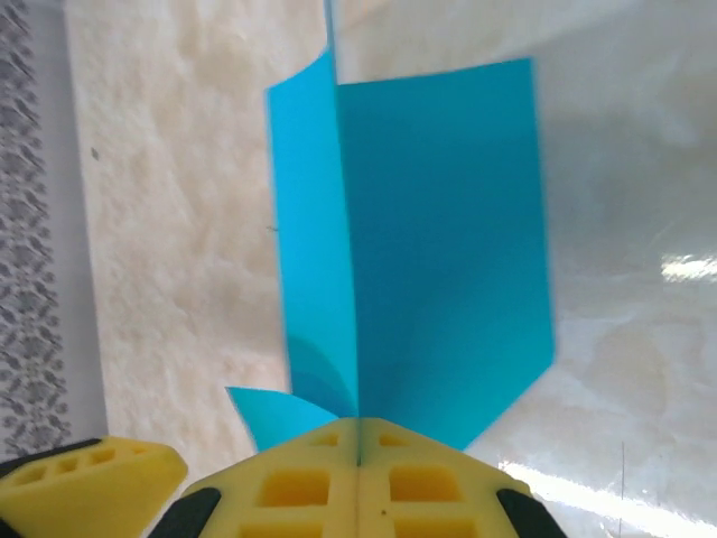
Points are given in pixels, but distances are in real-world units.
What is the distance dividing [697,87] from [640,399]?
0.284ft

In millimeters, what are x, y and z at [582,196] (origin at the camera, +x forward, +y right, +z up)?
(135, 69, 24)

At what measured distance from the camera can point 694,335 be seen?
0.118 metres

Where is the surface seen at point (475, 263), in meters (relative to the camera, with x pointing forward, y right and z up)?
(0.150, 0.040, 0.003)

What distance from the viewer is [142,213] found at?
408 mm

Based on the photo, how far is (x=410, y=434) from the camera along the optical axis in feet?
0.267

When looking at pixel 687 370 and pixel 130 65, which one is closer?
pixel 687 370

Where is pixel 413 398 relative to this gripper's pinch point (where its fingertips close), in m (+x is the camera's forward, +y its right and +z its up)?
(0.067, 0.019, -0.010)

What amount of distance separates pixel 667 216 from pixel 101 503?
0.210 meters

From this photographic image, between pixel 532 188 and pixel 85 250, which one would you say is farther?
pixel 85 250

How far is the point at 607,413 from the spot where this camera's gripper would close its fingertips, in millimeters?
87

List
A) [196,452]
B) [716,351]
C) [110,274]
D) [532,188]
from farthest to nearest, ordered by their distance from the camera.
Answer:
[110,274] > [196,452] > [532,188] > [716,351]

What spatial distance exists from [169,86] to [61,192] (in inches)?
12.88

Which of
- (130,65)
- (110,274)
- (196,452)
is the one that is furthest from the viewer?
(110,274)

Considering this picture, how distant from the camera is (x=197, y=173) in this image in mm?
319

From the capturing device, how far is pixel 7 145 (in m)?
0.526

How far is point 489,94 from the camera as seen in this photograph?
0.489ft

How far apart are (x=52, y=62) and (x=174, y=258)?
38.4 centimetres

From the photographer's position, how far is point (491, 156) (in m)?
0.148

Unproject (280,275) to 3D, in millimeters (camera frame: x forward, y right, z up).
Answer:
(252, -45, -1)

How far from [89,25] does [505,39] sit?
0.521 metres

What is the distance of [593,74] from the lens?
0.427ft

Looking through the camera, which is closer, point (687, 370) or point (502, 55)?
point (687, 370)

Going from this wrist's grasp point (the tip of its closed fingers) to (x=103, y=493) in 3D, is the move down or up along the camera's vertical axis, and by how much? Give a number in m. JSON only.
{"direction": "down", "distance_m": 0.047}

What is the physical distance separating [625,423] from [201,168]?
0.292m

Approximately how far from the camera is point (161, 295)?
389 millimetres

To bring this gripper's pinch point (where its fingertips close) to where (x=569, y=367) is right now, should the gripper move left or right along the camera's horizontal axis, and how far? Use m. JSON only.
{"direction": "right", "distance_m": 0.068}
